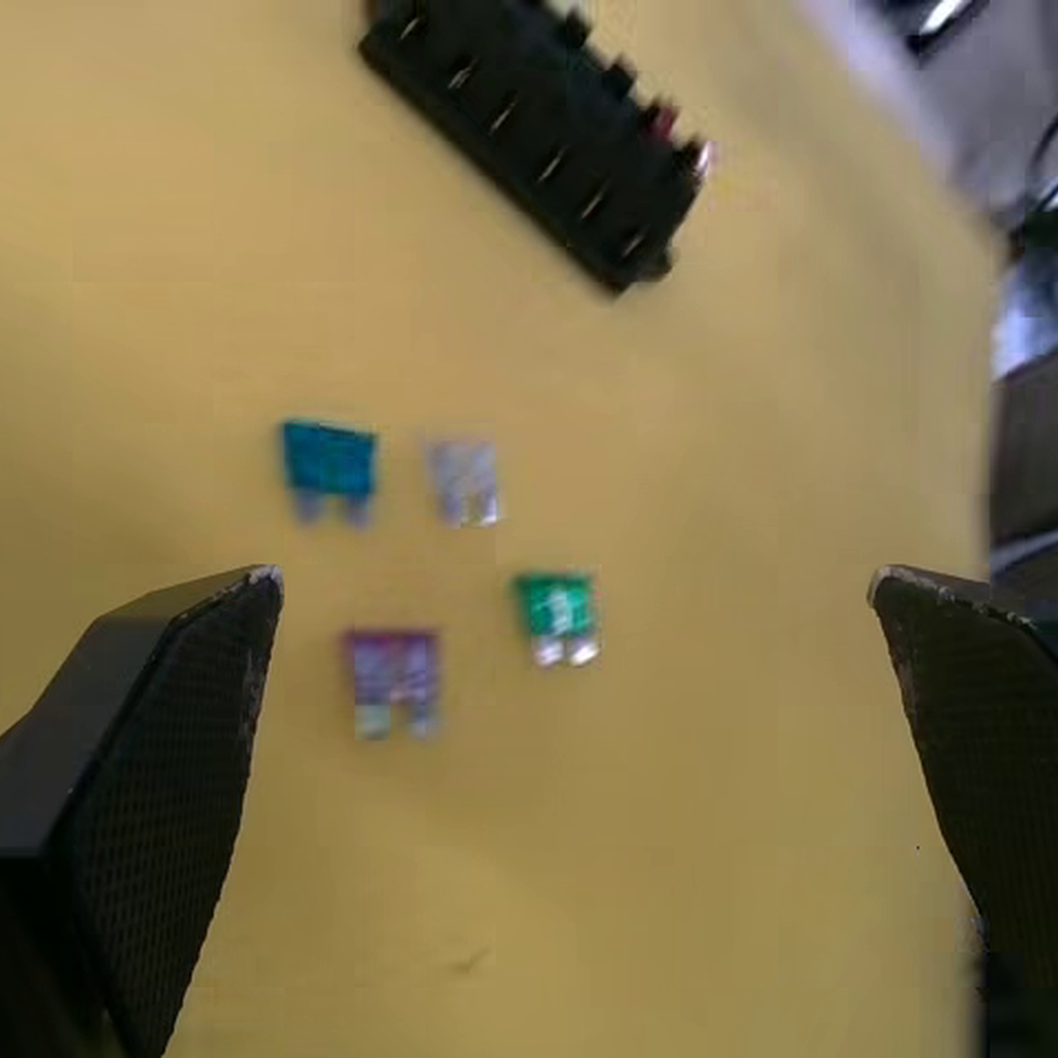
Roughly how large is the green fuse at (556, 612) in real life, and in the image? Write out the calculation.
Physical size: about 1.9 cm
Edge pixels: (552, 573), (563, 661)
Apparent size = sqrt((563 - 552)^2 + (661 - 573)^2) = 89 px
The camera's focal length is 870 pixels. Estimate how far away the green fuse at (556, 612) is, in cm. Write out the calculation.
Depth = focal length * physical size / apparent size = 870 * 1.9 / 89 = 18.6 cm
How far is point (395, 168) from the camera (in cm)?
21.1
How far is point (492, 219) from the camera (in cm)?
22.6
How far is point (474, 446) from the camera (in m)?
0.187
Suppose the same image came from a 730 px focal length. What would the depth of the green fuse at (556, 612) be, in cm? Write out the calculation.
Depth = focal length * physical size / apparent size = 730 * 1.9 / 89 = 15.6 cm
